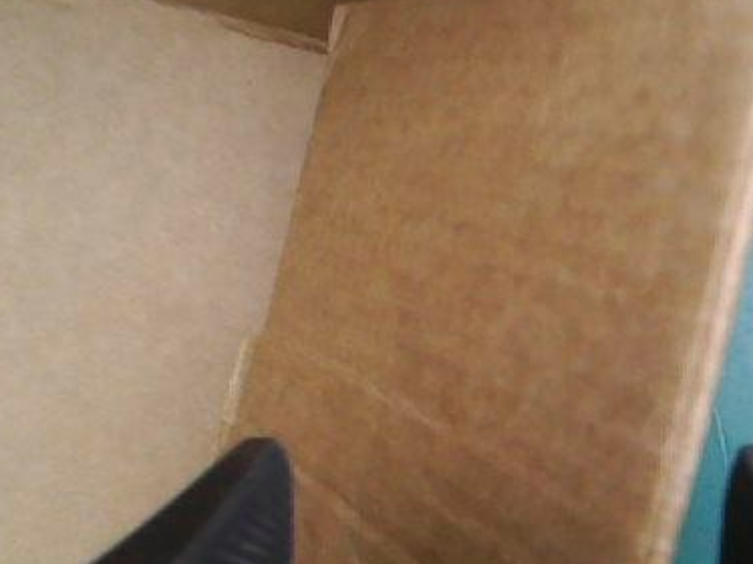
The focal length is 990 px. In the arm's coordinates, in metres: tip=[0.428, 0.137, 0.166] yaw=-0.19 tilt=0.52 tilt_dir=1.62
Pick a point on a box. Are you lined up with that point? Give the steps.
Box: pixel (472, 57)
Where the gripper would land: (505, 512)
Offset right in the image ~ -0.006 m
Offset up in the image ~ 0.059 m
Image right, in the arm's axes = (cos(yaw), sin(yaw)) = (cos(-0.19), sin(-0.19)) = (0.982, -0.189)
Image up, in the arm's axes = (-sin(yaw), cos(yaw)) = (0.189, 0.982)
Move = offset right * image right + offset up * image up = -0.006 * (0.982, -0.189) + 0.059 * (0.189, 0.982) = (0.005, 0.059) m
Target = tip + move = (0.428, 0.137) + (0.005, 0.059) = (0.433, 0.196) m
Distance to move = sqrt(0.005**2 + 0.059**2) = 0.059 m
Lined up (within 0.02 m)? 0.059 >= 0.02, so no
